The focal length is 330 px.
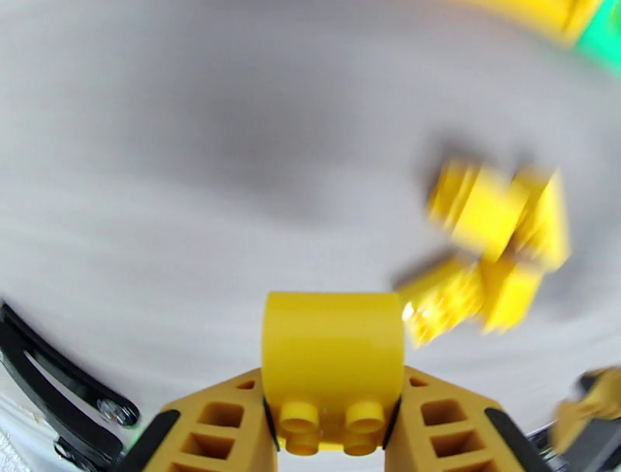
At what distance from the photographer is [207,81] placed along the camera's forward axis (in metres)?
0.141

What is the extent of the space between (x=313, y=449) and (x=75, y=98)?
7.69 inches

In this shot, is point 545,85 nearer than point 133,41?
No

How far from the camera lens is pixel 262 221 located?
0.543 feet

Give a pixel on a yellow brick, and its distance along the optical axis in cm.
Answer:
(332, 346), 6.6 cm

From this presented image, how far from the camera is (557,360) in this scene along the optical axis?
10.08 inches

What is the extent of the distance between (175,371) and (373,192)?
0.545 ft

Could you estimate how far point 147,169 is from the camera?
0.485 feet

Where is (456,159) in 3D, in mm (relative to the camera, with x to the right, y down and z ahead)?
(78, -41, 174)

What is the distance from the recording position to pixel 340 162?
164mm

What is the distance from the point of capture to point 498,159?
0.586 feet

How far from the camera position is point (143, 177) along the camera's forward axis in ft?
0.486

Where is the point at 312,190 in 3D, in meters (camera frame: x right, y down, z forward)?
(-0.004, -0.020, 0.165)

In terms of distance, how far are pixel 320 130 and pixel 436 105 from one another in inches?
2.67

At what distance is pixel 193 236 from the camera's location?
161 millimetres

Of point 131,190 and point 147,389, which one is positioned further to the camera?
point 147,389

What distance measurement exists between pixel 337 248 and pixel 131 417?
0.663 feet

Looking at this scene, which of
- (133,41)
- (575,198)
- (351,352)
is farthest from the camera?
(575,198)
